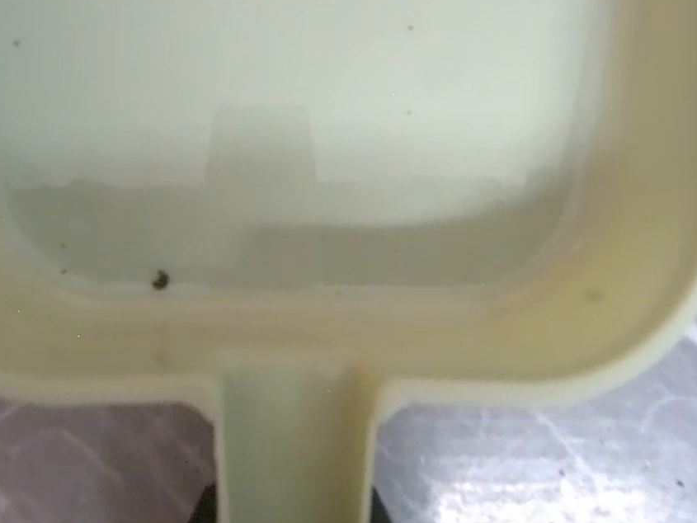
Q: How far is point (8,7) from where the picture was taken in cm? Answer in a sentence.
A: That's 8.3cm.
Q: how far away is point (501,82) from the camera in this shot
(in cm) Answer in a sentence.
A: I'd estimate 9.7cm.
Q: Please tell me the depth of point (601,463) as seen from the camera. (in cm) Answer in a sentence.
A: It's about 10.9cm away.
